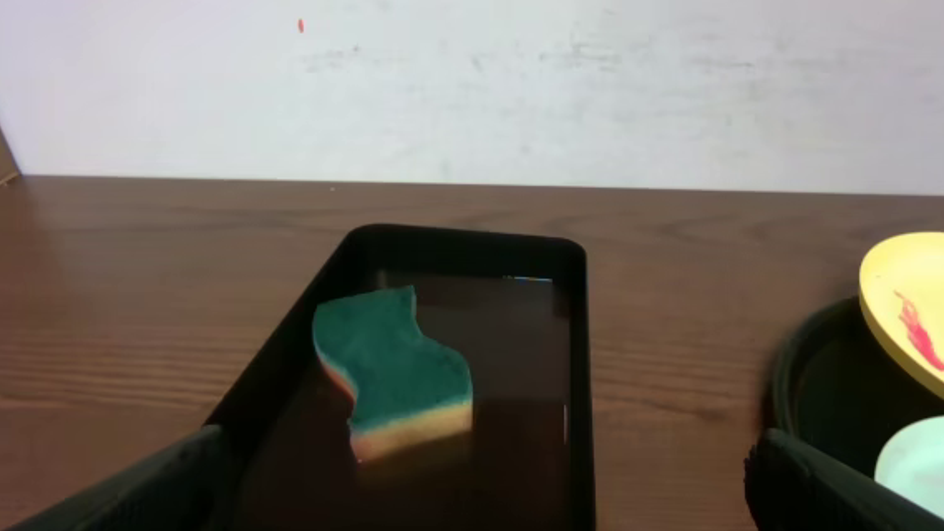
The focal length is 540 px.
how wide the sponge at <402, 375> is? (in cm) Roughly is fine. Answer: It's about 7 cm across.
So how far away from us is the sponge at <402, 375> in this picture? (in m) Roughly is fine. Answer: The sponge at <402, 375> sits about 0.31 m away.
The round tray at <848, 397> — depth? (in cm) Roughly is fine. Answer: The depth is 34 cm.
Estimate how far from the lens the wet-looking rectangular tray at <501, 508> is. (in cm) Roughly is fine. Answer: Looks like 27 cm.
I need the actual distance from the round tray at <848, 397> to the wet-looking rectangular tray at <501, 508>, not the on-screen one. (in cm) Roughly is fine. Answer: Best guess: 23 cm.
